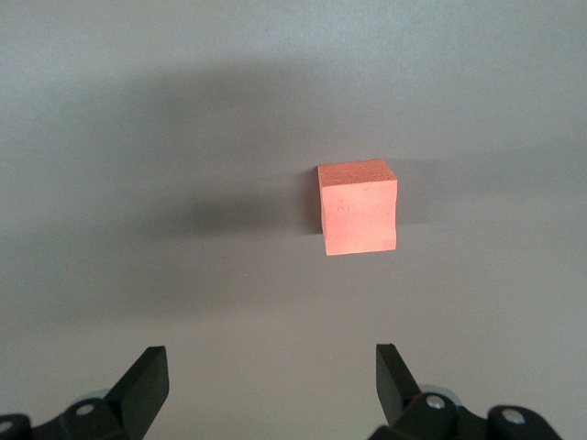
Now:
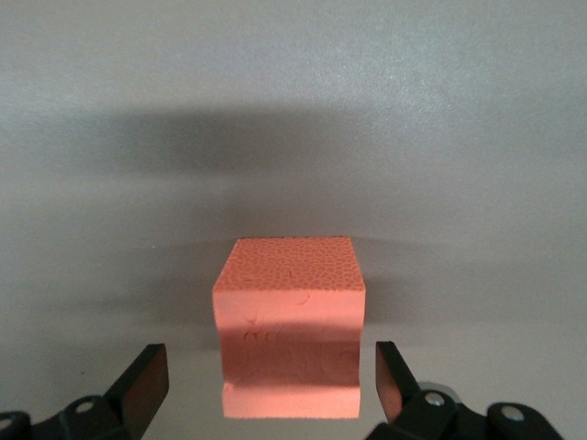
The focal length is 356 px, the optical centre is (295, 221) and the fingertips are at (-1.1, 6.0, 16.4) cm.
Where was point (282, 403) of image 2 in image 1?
[356, 245]
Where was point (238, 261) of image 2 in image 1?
[326, 175]
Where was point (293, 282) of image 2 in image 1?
[360, 180]
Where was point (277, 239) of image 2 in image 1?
[341, 164]
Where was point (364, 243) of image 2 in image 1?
[394, 161]
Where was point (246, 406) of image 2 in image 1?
[338, 248]
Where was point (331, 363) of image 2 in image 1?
[381, 221]
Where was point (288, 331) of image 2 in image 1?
[359, 205]
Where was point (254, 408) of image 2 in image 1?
[342, 248]
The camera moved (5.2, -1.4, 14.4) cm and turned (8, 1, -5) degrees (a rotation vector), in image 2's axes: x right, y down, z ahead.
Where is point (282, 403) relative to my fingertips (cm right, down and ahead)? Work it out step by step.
In image 1: (356, 245)
Lens distortion: small
Corrected for the turn = (356, 245) rotated by (-8, -1, 5) degrees = (346, 301)
Shift in y = 301 - 403 = -102 px
Pixels from centre = 301 - 221 = 80 px
Depth = (focal length × move down - pixels from centre × move ahead) / shift = (356 × (-1.4) - 80 × 14.4) / (-102) = (-498.4 - 1152) / (-102) = -1650.4 / (-102) = 16.2 cm
Right of the camera = (x - centre x) × depth / focal length = (282 - 295) × 16.2 / 356 = -0.6 cm
Down from the camera = (y - centre y) × depth / focal length = (403 - 221) × 16.2 / 356 = 8.3 cm
From the fingertips = (right, down, depth) - fingertips = (-0.6, 8.3, 16.2) - (-1.1, 6.0, 16.4) = (0.5, 2.3, -0.2) cm
Between the fingers? no
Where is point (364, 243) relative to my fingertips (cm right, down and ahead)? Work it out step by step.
In image 1: (394, 161)
Lens distortion: small
Corrected for the turn = (394, 161) rotated by (-8, -1, 5) degrees = (389, 220)
Shift in x = 389 - 364 = 25 px
Pixels from centre = 389 - 295 = 94 px
Depth = (focal length × move right - pixels from centre × move ahead) / shift = (356 × 5.2 - 94 × 14.4) / 25 = (1851.2 - 1353.6) / 25 = 497.6 / 25 = 19.9 cm
Right of the camera = (x - centre x) × depth / focal length = (364 - 295) × 19.9 / 356 = 3.9 cm
Down from the camera = (y - centre y) × depth / focal length = (243 - 221) × 19.9 / 356 = 1.2 cm
From the fingertips = (right, down, depth) - fingertips = (3.9, 1.2, 19.9) - (-1.1, 6.0, 16.4) = (5.0, -4.8, 3.5) cm
Between the fingers? no
